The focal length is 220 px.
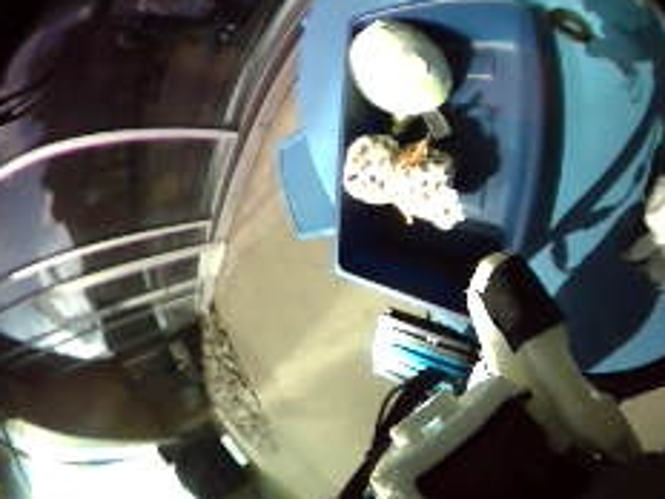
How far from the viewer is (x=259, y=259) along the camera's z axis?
87.46 inches

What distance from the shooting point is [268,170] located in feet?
5.837

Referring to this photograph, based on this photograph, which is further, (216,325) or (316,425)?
(216,325)

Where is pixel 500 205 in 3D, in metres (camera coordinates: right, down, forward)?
(0.224, -0.063, 0.241)

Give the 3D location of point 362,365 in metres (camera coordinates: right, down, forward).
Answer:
(0.233, 0.939, 1.611)

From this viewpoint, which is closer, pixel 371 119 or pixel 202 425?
pixel 371 119

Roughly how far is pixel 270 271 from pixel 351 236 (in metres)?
1.909

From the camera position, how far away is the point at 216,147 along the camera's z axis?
64.93 inches

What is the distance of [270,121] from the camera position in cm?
159.0

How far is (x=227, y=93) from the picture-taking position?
51.93 inches

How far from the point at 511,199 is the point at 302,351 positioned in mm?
2281

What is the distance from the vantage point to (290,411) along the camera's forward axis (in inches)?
112.37

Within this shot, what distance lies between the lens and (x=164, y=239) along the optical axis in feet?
6.873

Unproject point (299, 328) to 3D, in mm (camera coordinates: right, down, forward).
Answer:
(-330, 769, 2053)

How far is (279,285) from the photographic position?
208.2 cm

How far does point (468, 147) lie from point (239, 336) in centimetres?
388.1

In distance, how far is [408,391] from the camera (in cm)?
24.3

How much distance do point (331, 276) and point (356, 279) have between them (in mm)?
1295

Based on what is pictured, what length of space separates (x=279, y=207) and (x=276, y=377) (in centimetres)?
239.4

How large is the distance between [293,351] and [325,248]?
1376mm

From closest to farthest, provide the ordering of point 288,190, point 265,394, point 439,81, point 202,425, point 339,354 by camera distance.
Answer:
point 439,81 < point 288,190 < point 339,354 < point 265,394 < point 202,425

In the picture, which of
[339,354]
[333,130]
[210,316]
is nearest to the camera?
[333,130]
